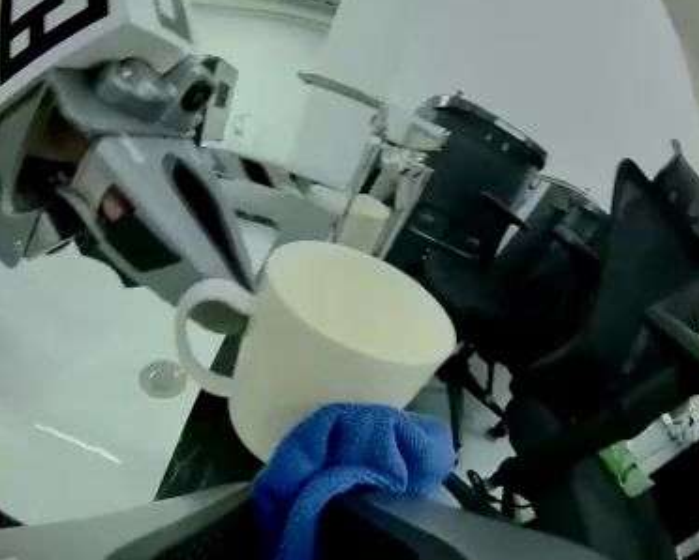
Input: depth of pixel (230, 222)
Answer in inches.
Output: 5.8 inches
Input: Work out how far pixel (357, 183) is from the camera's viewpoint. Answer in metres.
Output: 0.200 metres
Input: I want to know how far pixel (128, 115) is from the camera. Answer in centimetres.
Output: 8.8 centimetres
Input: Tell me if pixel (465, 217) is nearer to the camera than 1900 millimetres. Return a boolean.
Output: true
